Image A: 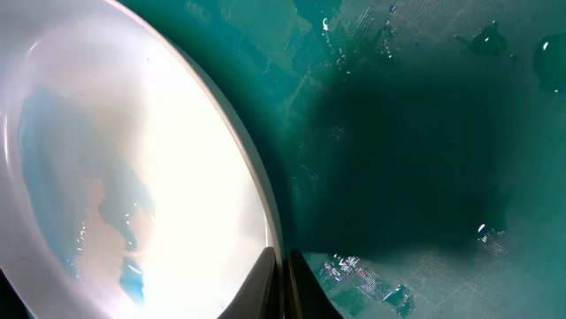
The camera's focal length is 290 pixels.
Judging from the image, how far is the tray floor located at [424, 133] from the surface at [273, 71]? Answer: 0.049m.
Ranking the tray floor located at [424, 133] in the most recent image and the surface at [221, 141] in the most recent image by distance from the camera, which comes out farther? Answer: The surface at [221, 141] in the most recent image.
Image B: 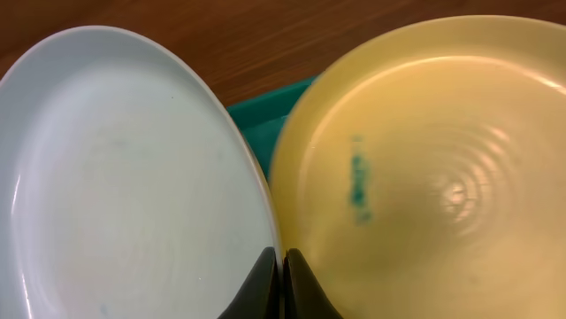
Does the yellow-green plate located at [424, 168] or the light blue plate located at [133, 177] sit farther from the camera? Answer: The yellow-green plate.
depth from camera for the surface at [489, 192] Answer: 0.153m.
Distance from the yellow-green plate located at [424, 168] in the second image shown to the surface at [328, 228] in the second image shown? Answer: 0.067m.
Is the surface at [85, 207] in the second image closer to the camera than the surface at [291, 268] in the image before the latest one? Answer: No.
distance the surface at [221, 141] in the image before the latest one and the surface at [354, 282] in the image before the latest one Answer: 0.068m.
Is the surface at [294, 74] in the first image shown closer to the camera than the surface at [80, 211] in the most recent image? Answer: Yes.
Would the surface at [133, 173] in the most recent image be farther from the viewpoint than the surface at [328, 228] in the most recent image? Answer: No.
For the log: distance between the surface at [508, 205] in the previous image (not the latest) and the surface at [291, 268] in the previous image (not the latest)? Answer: 0.061m.
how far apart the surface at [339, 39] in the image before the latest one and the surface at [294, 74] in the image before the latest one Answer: 0.017m.
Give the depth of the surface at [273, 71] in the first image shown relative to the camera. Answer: 0.092m.
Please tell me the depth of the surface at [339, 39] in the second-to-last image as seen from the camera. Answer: 0.082m.
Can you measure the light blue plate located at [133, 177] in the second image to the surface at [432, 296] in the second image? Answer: 0.161m.
